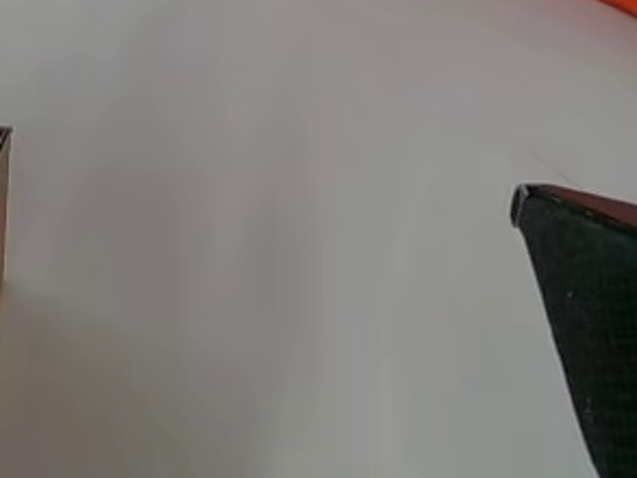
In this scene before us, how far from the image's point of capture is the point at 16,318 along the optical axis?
0.723 feet

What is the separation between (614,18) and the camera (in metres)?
0.40

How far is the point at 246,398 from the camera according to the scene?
0.22 metres

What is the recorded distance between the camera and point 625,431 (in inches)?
3.44

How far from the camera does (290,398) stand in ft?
0.74
